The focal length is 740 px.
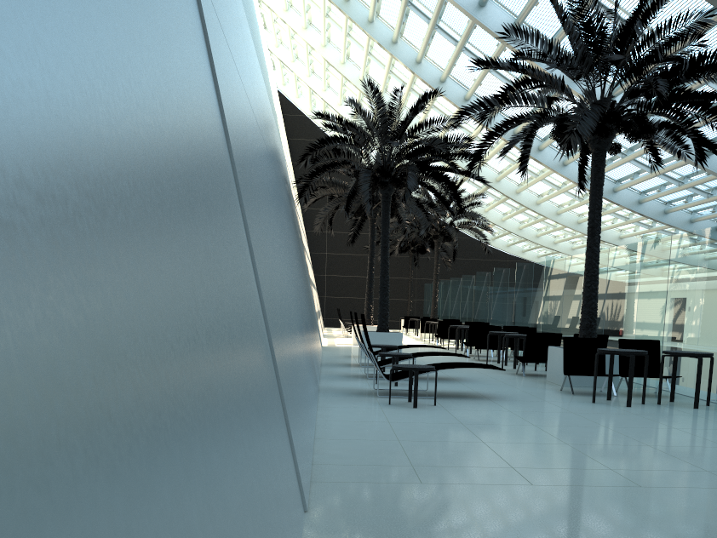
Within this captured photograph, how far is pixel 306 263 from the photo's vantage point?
2316 cm

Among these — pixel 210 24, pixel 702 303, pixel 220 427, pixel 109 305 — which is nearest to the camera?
pixel 109 305

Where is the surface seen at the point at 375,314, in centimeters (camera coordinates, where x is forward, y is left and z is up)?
(4347, -97, -266)

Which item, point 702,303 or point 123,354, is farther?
point 702,303

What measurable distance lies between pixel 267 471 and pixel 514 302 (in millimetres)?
18872

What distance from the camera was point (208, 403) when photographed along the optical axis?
2.03 metres

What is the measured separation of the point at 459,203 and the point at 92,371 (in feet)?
58.2

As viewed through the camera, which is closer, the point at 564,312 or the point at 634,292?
the point at 634,292

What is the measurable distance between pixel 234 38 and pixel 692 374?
28.1ft

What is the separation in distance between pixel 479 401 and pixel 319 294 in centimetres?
3346

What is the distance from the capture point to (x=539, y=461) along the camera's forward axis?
606 centimetres

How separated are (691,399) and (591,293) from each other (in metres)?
2.75

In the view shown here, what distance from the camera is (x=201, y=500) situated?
5.48 ft

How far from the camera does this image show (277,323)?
16.8 ft

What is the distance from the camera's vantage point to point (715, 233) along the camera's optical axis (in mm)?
11368

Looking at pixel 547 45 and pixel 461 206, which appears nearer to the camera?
pixel 547 45

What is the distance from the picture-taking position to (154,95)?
2.31m

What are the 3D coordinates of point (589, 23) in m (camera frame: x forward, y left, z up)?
(12.73, -3.72, 3.87)

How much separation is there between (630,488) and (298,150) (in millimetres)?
39748

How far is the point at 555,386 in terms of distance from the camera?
1269cm

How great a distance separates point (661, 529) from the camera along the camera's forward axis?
4144mm

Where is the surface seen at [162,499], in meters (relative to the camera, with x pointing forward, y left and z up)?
(1.35, 0.37, -0.43)

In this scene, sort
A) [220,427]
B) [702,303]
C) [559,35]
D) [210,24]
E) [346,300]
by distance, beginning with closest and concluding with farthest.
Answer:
[220,427]
[210,24]
[702,303]
[559,35]
[346,300]
